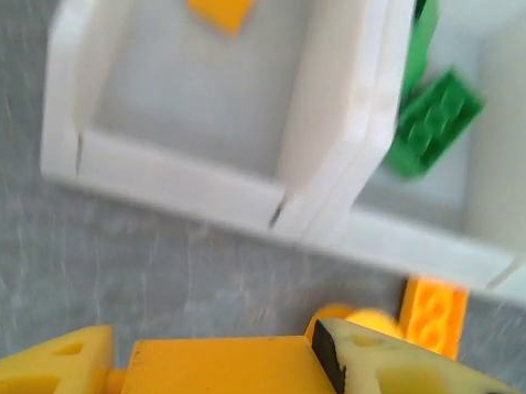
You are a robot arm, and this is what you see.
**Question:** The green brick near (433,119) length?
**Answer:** That's around 6.5 cm.

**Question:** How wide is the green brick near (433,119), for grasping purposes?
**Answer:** I'd estimate 3.4 cm.

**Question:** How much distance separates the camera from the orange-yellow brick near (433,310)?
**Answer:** Maybe 23.6 cm.

